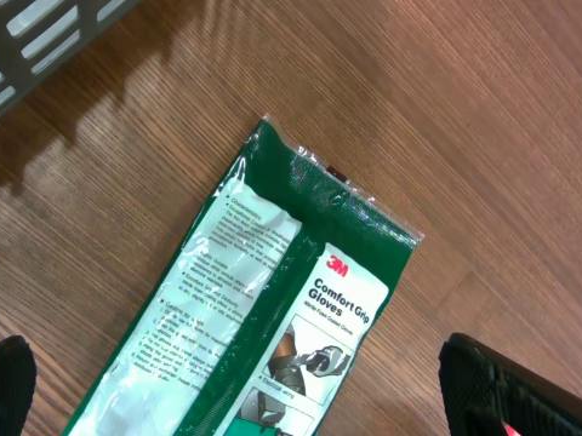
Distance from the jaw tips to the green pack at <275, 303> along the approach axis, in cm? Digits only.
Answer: 11.2
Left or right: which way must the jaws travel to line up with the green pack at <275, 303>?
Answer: right
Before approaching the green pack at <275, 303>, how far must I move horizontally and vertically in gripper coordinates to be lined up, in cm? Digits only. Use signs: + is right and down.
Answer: 2.1, 7.1
